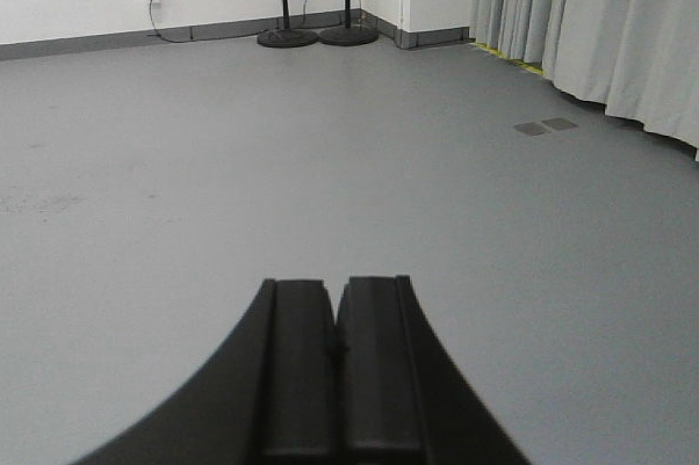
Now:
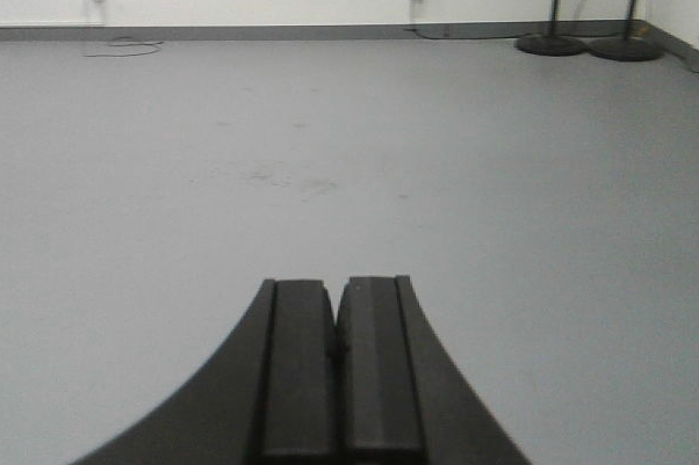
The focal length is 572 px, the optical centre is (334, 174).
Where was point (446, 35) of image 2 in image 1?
[191, 37]
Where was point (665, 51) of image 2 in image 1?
[380, 34]
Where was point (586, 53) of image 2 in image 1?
[318, 43]
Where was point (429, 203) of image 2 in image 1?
[177, 198]
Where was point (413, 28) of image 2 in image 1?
[157, 33]
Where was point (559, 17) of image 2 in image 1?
[290, 12]
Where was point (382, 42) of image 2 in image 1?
[126, 50]
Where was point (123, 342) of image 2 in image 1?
out of view
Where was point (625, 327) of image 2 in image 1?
[347, 266]
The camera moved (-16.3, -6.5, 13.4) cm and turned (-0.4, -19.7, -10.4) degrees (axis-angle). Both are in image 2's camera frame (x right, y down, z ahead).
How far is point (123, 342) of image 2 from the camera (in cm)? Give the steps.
In image 1: out of view, so can't triangulate
Estimated depth ~ 136.8 cm
